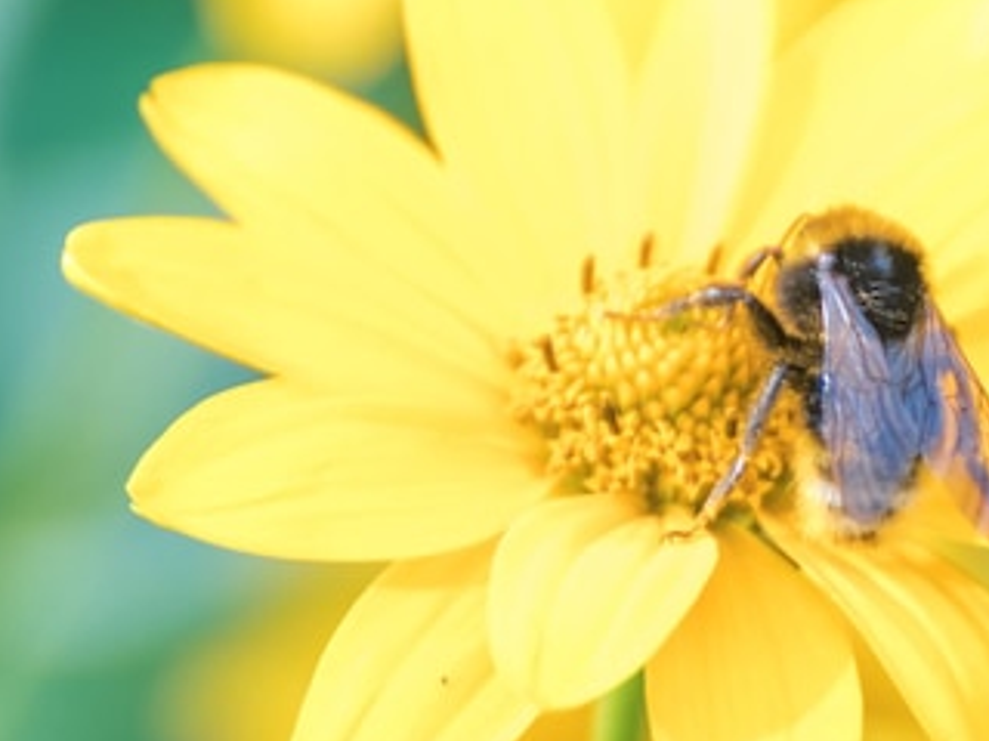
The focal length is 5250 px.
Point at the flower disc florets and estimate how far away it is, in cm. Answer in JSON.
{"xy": [653, 393], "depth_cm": 25.8}
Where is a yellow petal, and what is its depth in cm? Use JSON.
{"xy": [517, 75], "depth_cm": 25.5}
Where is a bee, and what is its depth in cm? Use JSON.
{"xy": [866, 381], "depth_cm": 25.4}
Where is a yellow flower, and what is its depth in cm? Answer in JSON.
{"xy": [632, 409], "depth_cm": 25.6}
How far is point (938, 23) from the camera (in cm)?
26.0
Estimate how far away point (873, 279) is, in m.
0.26
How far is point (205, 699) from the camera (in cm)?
38.3
